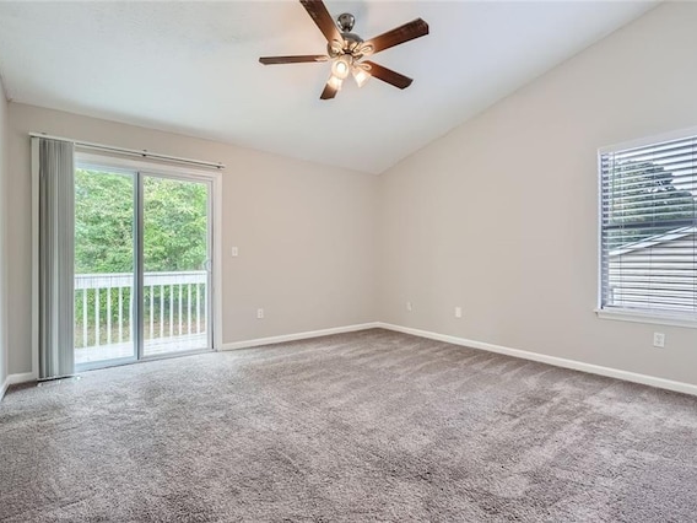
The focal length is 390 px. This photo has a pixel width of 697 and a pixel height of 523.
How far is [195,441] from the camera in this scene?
2.38 meters

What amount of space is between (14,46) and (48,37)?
291 millimetres

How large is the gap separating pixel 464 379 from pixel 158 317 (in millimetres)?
3303

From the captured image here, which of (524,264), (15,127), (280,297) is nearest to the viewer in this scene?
(15,127)

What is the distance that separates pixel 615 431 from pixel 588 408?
0.38 meters

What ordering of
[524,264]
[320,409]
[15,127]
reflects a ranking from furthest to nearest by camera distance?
1. [524,264]
2. [15,127]
3. [320,409]

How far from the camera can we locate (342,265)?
576cm

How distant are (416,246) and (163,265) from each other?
326 centimetres

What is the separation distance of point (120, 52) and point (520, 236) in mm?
4123

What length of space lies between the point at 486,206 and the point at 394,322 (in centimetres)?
223

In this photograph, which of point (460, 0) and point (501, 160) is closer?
point (460, 0)

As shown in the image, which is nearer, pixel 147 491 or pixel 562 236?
pixel 147 491

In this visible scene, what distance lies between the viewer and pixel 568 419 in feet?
8.85

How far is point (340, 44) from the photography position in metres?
2.59

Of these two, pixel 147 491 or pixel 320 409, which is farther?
pixel 320 409

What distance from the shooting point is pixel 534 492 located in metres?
1.86

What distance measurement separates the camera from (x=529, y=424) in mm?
2619

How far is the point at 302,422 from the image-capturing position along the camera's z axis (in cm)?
264

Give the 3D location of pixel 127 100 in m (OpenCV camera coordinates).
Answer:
(-2.03, -1.48, 3.55)

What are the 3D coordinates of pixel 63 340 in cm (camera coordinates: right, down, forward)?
(-262, 73, 356)

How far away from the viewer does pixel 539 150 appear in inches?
163

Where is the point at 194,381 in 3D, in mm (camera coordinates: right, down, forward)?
(-1398, 1086, 3518)

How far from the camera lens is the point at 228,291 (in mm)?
4622
